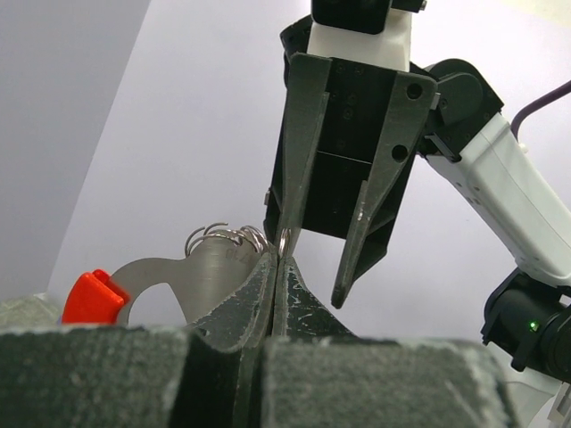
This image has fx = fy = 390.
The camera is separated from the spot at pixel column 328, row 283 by 0.704 m.
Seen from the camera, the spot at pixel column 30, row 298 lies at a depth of 0.770 m.
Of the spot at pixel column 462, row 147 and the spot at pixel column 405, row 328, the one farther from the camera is the spot at pixel column 405, row 328.
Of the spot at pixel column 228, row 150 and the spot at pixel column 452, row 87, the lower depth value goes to the spot at pixel column 452, row 87.
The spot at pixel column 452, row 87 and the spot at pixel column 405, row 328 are 0.510 m apart.
